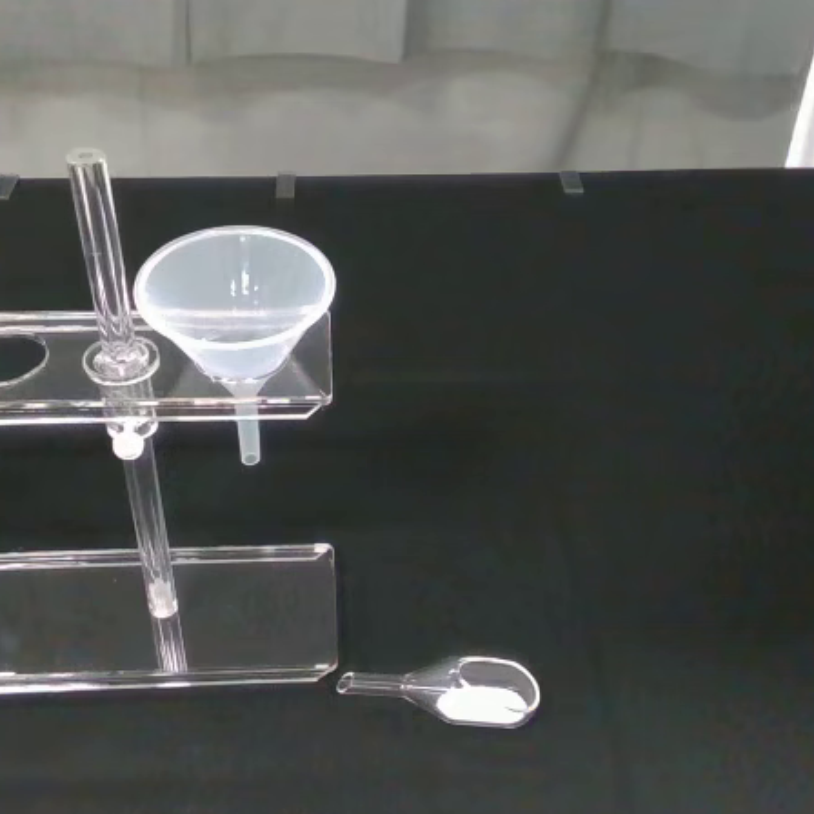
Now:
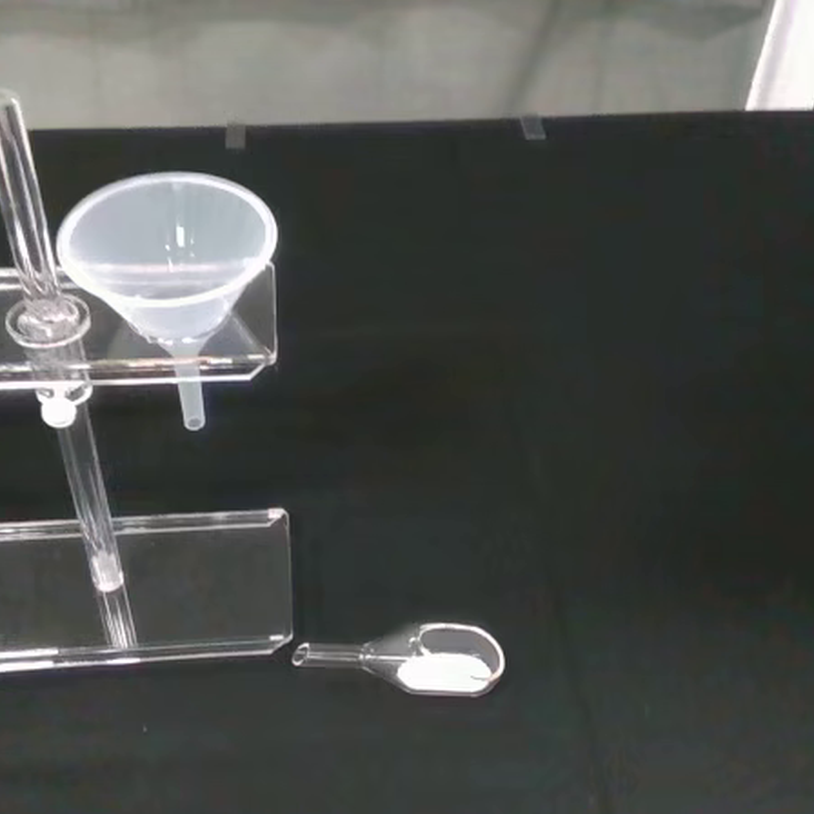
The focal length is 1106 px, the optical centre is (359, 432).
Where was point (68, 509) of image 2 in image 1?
[128, 539]
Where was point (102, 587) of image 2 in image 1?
[157, 614]
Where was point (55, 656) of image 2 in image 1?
[111, 679]
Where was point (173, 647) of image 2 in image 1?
[222, 673]
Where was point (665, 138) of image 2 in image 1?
[701, 196]
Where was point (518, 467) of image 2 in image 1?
[555, 509]
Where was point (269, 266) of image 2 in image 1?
[326, 313]
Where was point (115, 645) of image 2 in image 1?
[167, 670]
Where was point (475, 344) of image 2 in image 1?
[514, 390]
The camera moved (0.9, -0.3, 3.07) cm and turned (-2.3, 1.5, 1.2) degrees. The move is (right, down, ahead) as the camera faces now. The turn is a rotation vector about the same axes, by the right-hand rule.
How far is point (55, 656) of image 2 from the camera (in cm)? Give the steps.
Same point in image 1: (111, 679)
Lens distortion: small
Without the rotation = (111, 679) rotated by (2.3, -1.5, -1.2) degrees = (87, 640)
Parallax in x = 87 - 55 = 32 px
Pixels from centre = 87 - 359 = -272 px
Depth = (focal length × move right - pixels from centre × move ahead) / parallax = (1106 × 0.9 - (-272) × 3.07) / 32 = (995.4 - (-835.04)) / 32 = 1830.44 / 32 = 57.2 cm
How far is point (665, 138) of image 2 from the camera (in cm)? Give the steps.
Same point in image 1: (701, 196)
Lens distortion: small
Without the rotation = (701, 196) rotated by (2.3, -1.5, -1.2) degrees = (667, 144)
Parallax in y = 144 - 138 = 6 px, too small to triangulate
Estimated depth ≈ 100.1 cm
